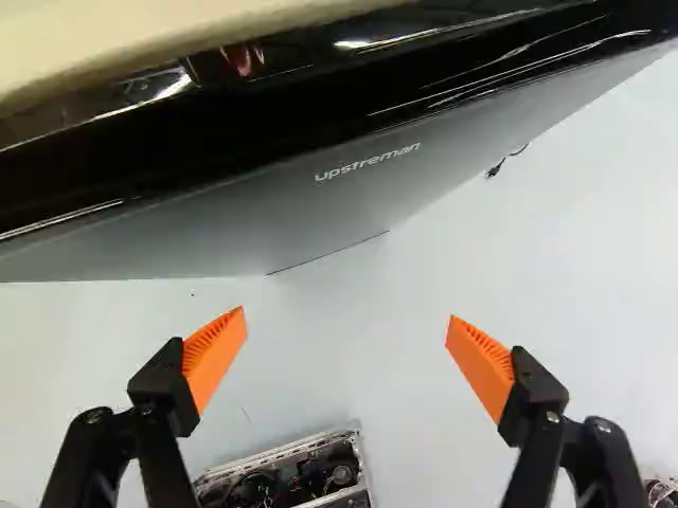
Prompt: Let me know the depth of point (548,193).
A) 588 millimeters
B) 1013 millimeters
Response: B

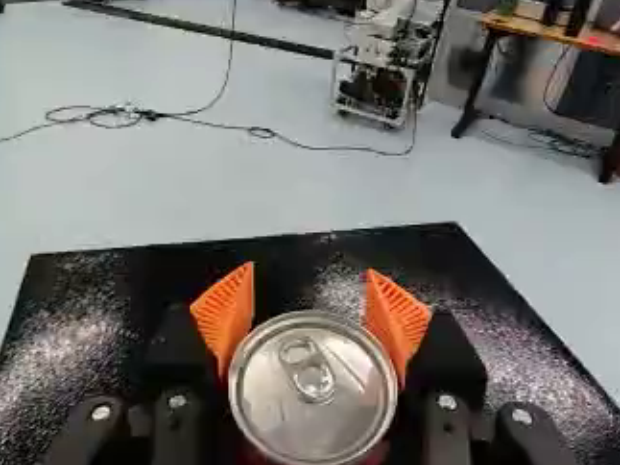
Prompt: Let me know the depth of point (12,364).
A) 359 millimeters
B) 707 millimeters
C) 182 millimeters
D) 1393 millimeters
Response: A

